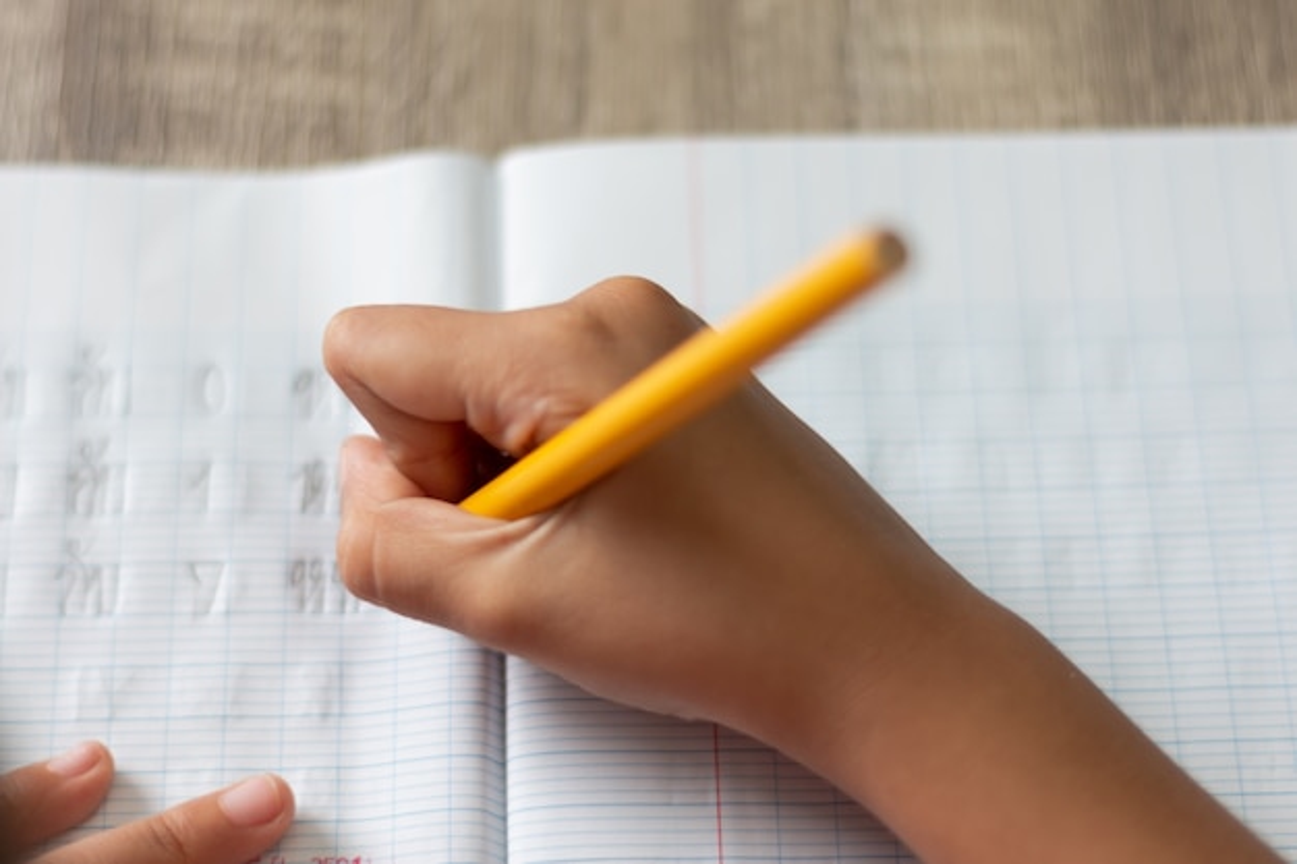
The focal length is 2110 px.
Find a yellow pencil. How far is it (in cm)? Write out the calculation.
Position in the image: (684, 382)
Endpoints: (481, 514), (896, 237)
Apparent size = √((896 − 481)² + (514 − 237)²) = 499 px
Actual size ≈ 9.5 cm
Depth = focal length × actual size / apparent size = 2110 × 9.5 / 499 = 40.2 cm
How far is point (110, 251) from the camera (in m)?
0.57
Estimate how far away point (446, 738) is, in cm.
52.4
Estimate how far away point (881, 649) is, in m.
0.47
